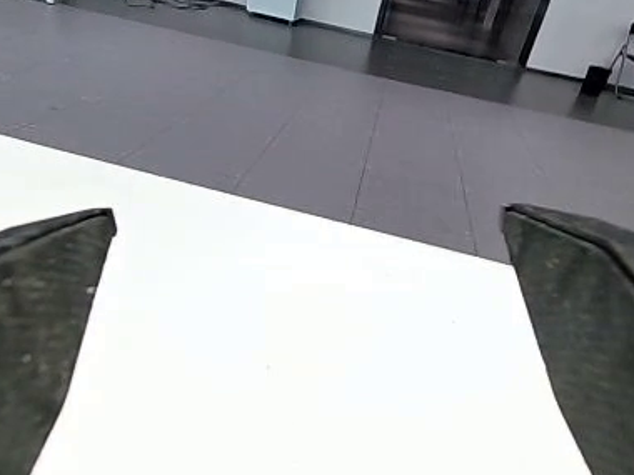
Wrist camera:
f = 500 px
<question>Does the spot at pixel (251, 435) lie farther from the camera than the spot at pixel (593, 252)?</question>
<answer>yes</answer>
<question>If you measured from the camera, how much farther would the spot at pixel (351, 325) be than the spot at pixel (120, 450)?</question>
<answer>Around 9.9 cm, I think.</answer>
<question>How much distance separates the camera from the spot at pixel (384, 300)?</question>
<answer>Estimated at 38.4 cm.</answer>
<question>how far away is the spot at pixel (259, 429) from the camera in this shot</question>
<answer>Roughly 27.6 cm.</answer>
<question>distance camera the spot at pixel (171, 395)</question>
<answer>The spot at pixel (171, 395) sits about 28.7 cm away.</answer>
